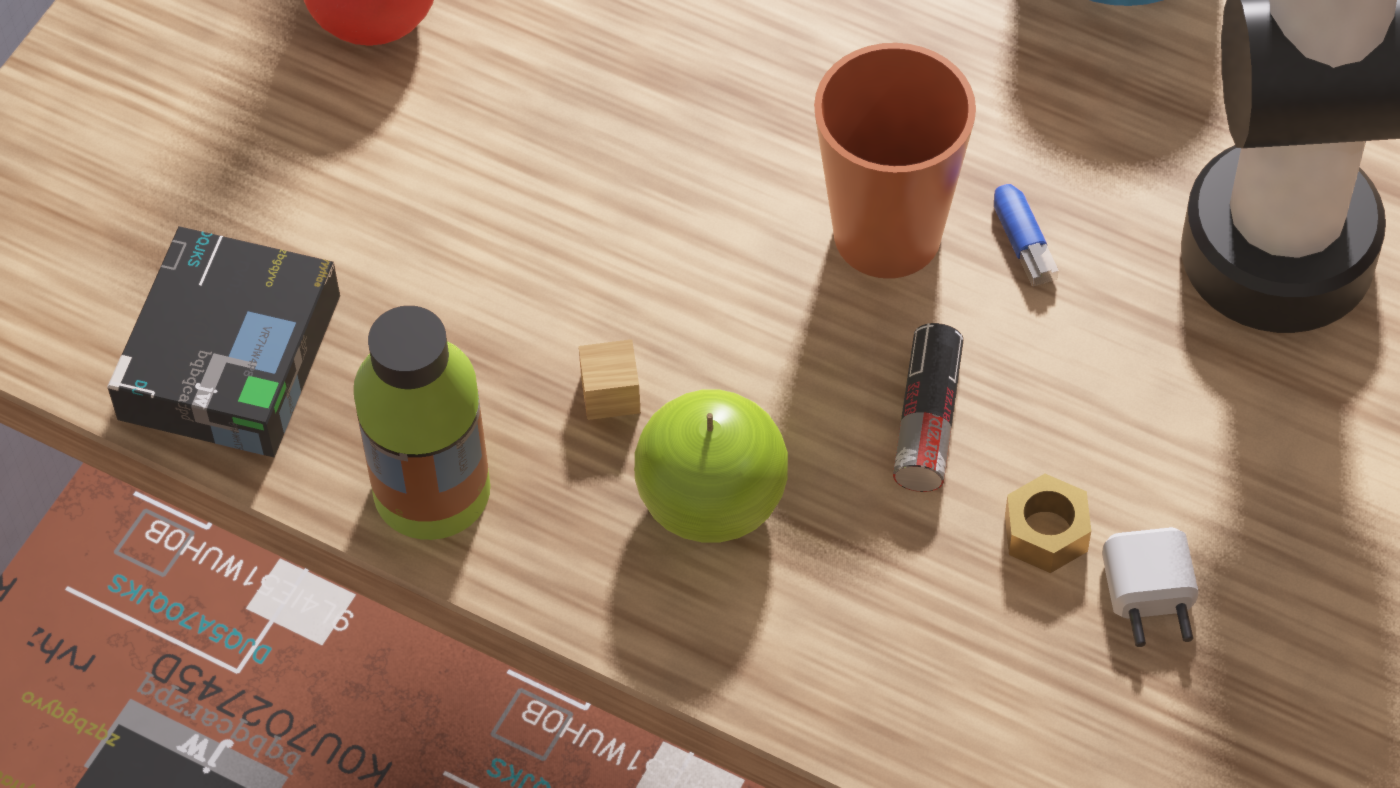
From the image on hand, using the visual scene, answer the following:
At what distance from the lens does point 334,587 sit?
7.611ft

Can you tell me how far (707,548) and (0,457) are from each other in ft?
3.373

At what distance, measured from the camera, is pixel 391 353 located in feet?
4.139

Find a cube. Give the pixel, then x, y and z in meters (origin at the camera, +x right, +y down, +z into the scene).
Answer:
(609,379), at (-0.037, -0.006, 1.362)

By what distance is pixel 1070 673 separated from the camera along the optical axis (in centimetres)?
131.2

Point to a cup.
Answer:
[892,128]

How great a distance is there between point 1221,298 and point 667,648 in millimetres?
280

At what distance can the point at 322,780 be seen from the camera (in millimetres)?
2241

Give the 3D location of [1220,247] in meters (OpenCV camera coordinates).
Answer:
(0.216, -0.061, 1.377)

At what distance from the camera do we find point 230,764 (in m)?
2.249

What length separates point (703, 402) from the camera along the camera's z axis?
1.317 m

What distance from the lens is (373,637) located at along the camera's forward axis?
229.9cm

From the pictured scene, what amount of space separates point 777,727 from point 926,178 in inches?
9.05

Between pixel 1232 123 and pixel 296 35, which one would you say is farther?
pixel 296 35

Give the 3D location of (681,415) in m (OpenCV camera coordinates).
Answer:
(-0.007, 0.009, 1.314)

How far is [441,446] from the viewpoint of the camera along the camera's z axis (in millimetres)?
1291

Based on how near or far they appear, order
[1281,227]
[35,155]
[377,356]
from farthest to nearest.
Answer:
[35,155]
[1281,227]
[377,356]

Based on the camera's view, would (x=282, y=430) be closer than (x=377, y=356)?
No

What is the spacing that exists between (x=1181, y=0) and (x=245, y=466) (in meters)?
0.470
